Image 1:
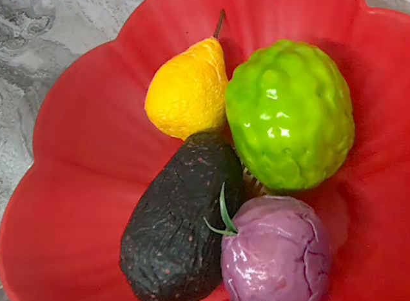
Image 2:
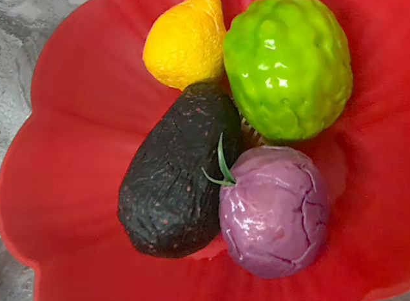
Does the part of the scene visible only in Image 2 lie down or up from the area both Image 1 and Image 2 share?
down
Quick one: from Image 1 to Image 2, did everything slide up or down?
up
